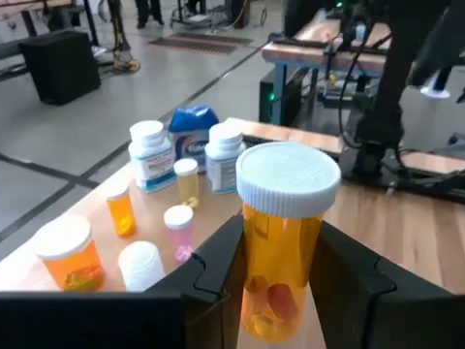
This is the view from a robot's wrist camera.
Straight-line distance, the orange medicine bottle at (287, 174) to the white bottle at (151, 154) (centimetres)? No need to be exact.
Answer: Looks like 33 centimetres.
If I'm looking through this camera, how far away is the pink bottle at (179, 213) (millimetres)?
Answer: Looks like 299 millimetres.
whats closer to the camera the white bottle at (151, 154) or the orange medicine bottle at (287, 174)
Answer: The orange medicine bottle is closest.
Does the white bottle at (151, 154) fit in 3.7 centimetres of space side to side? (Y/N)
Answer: N
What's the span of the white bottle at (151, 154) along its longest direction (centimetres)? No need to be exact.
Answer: I'd put the white bottle at (151, 154) at 9 centimetres.
